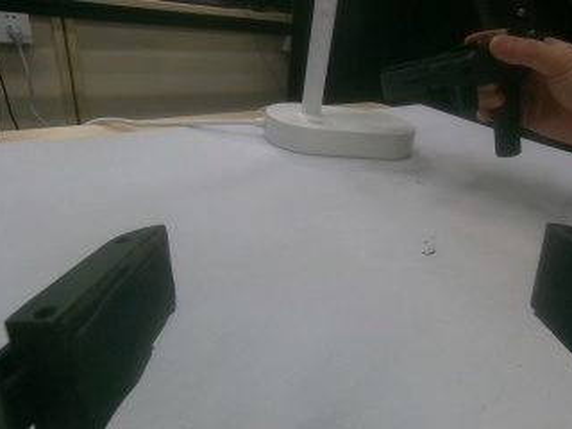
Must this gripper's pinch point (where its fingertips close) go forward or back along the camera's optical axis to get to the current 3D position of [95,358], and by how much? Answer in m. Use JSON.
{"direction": "back", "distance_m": 0.048}

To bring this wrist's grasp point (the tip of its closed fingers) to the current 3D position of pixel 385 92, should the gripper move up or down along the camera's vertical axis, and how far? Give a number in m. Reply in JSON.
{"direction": "up", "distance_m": 0.120}

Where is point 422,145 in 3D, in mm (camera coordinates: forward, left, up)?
(489, -177, 89)

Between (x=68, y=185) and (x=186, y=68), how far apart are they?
1.421 m

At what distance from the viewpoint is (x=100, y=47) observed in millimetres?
1365

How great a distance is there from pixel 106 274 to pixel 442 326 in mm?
185

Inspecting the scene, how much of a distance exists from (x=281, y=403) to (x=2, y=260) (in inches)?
6.78

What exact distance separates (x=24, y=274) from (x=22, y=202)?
8.3 cm

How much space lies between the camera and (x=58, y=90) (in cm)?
133.6

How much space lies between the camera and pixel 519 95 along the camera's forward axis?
33.7cm

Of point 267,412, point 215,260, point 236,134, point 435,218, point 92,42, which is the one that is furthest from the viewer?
point 92,42

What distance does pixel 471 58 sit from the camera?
0.308 metres

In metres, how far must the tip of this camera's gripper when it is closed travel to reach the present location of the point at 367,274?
0.136

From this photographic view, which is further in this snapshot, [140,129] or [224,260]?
[140,129]

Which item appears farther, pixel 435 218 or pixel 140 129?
pixel 140 129

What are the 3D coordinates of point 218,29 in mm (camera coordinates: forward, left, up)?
(1588, 268, 749)

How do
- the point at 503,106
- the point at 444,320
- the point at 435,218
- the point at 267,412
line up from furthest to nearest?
the point at 503,106
the point at 435,218
the point at 444,320
the point at 267,412

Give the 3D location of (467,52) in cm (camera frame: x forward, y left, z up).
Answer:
(31.3, -15.2, 13.6)

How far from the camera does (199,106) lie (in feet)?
5.550

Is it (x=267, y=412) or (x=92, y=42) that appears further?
(x=92, y=42)

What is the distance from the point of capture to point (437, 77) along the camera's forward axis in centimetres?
32.5

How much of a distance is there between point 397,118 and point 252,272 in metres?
0.327

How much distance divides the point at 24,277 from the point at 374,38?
1.040 meters

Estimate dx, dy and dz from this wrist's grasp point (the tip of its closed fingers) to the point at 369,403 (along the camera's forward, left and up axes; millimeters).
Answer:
(49, -17, -73)

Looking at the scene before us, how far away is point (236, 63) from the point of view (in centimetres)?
171.1

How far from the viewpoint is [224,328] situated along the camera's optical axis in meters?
0.192

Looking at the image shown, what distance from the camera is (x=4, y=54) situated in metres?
1.200
